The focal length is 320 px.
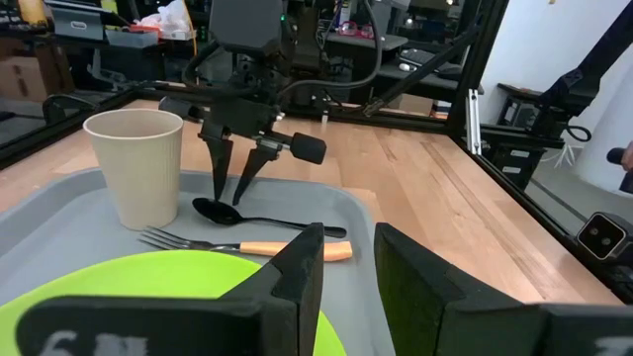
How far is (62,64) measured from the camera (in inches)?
100.20

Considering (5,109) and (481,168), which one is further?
(5,109)

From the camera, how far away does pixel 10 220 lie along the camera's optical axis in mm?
279

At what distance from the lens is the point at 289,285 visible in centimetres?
6.5

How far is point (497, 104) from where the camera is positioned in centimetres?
292.3

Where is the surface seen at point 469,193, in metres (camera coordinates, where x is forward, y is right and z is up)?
(0.497, 0.234, -0.020)

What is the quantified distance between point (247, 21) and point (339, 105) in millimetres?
525

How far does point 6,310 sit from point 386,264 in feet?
0.872

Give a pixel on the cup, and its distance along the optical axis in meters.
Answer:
(138,162), 0.277 meters

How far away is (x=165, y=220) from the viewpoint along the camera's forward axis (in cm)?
32.9

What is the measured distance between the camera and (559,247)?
0.400 metres

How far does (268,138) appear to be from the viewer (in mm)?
337

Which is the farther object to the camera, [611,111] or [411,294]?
[611,111]

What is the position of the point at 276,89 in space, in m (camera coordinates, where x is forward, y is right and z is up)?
(0.318, -0.043, 0.090)

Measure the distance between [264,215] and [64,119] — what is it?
390 mm

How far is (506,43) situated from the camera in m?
2.685

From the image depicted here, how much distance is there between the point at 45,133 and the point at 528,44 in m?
3.285

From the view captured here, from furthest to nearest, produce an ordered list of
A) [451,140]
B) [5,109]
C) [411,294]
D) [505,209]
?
[5,109]
[451,140]
[505,209]
[411,294]
